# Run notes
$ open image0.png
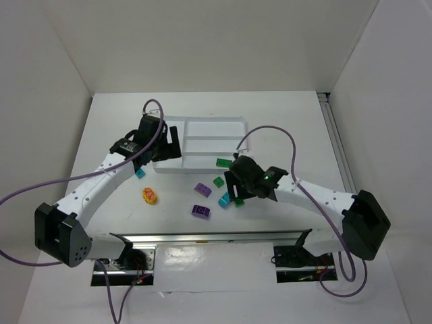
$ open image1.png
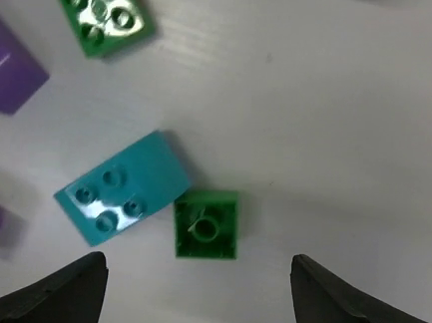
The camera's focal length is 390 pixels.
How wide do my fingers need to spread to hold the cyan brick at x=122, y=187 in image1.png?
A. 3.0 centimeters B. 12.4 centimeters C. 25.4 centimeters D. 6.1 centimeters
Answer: A
